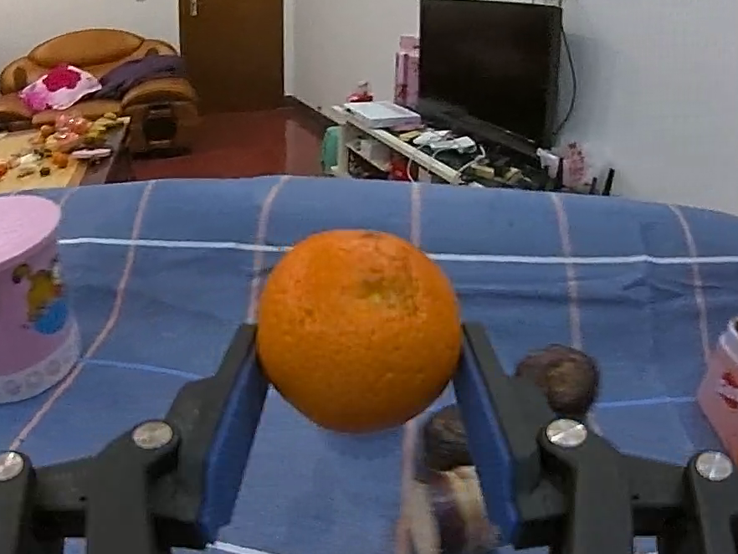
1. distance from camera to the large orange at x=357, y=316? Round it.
Roughly 0.10 m.
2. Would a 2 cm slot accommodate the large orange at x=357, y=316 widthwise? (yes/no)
No.
